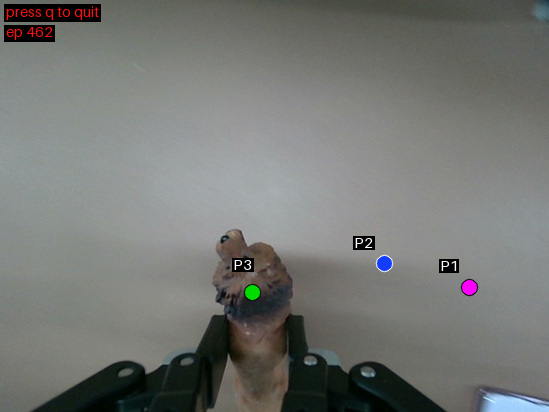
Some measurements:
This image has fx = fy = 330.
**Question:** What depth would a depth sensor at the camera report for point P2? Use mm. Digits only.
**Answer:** 294

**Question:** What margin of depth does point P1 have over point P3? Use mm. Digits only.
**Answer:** 159

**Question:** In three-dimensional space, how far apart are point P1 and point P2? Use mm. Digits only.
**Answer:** 79

